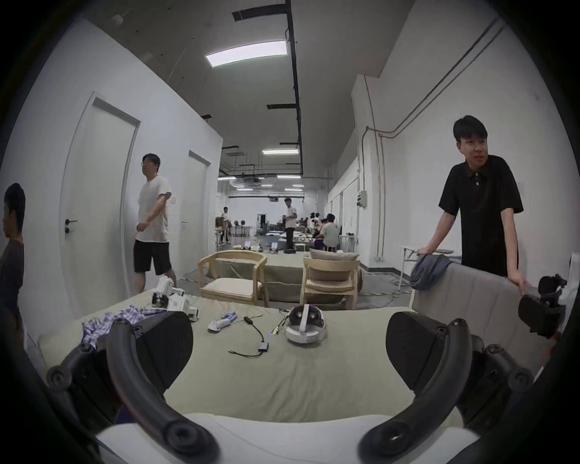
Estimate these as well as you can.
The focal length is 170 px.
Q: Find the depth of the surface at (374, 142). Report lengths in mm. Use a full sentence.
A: The distance between the lens and the surface at (374, 142) is 3395 millimetres.
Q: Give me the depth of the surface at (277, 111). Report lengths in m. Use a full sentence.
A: The surface at (277, 111) sits 5.313 metres from the camera.
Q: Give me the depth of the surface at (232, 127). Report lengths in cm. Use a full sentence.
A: The range from the camera to the surface at (232, 127) is 616.8 centimetres.
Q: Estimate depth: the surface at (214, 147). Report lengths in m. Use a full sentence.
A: The distance between the lens and the surface at (214, 147) is 3.367 metres.
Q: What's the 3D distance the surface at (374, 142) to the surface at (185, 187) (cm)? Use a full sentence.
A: The surface at (374, 142) and the surface at (185, 187) are 416.3 centimetres apart.
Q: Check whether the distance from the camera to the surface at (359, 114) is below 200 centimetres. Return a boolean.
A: false
